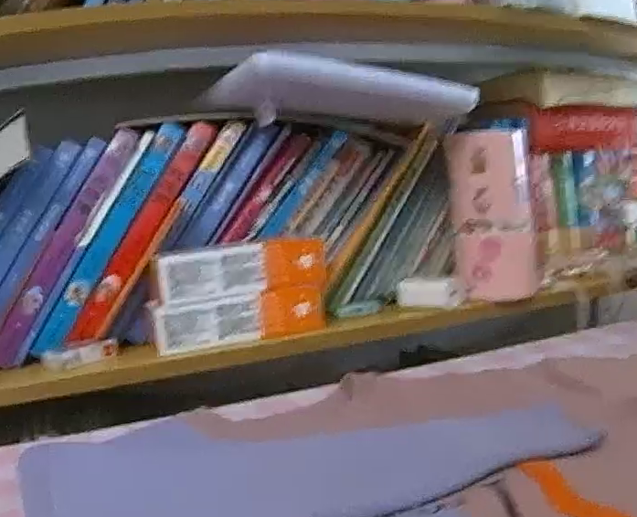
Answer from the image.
The spot at [565, 406] or the spot at [186, 77]: which one is farther away from the camera?
(a) the spot at [186, 77]
(b) the spot at [565, 406]
a

Depth to the spot at [434, 380], please.
(a) 6.0 inches
(b) 8.9 inches
(c) 13.3 inches
(d) 19.8 inches
d

Range to the spot at [30, 436]?
(a) 20.9 inches
(b) 29.4 inches
a

Which of the two, the spot at [303, 62] or the spot at [486, 280], is further from the camera?
(a) the spot at [303, 62]
(b) the spot at [486, 280]
b

How far is the spot at [443, 376] from where the picture was taken?
(a) 45.1 inches
(b) 30.1 inches
(c) 67.6 inches
(d) 20.1 inches
d

how far between the spot at [434, 380] and the spot at [186, 77]
(a) 14.9 inches
(b) 25.0 inches
(c) 8.9 inches
(d) 5.3 inches
a

